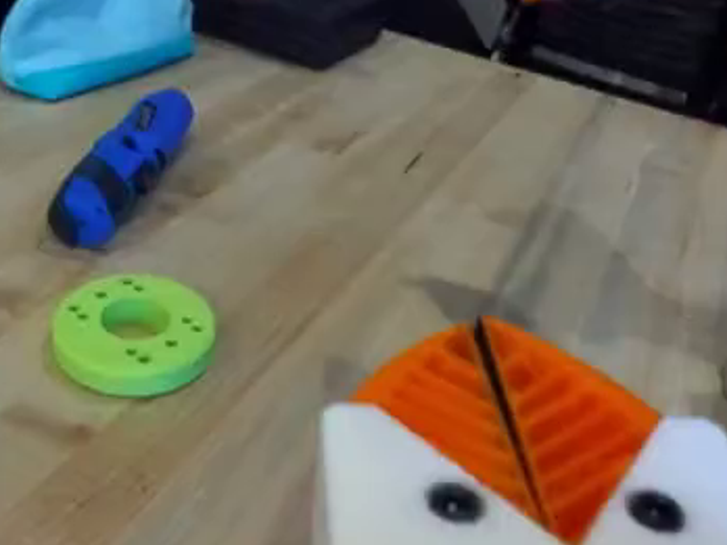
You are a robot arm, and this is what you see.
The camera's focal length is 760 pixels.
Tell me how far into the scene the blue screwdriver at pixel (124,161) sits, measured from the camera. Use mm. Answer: Around 516 mm.
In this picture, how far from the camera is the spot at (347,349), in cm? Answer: That's 45.0 cm.
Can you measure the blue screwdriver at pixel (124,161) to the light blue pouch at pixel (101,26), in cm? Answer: Close to 23.9 cm.
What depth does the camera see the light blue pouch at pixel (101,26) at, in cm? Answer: Its depth is about 68.8 cm.
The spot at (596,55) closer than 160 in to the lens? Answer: yes
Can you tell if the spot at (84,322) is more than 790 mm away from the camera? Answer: no
